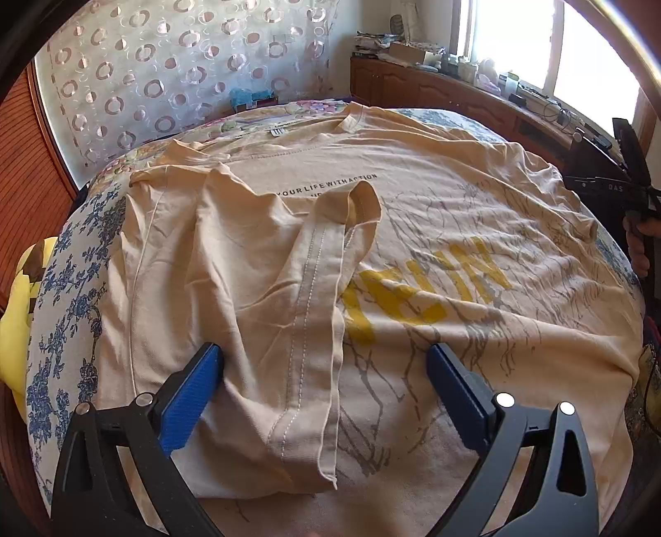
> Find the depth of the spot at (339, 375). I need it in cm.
10.3 centimeters.
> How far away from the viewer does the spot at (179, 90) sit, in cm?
122.0 centimeters.
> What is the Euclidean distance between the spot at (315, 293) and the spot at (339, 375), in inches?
1.5 inches.
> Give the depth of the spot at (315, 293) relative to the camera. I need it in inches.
4.5 inches.
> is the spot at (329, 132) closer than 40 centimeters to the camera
Yes.
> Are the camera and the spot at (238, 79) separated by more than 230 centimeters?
No.
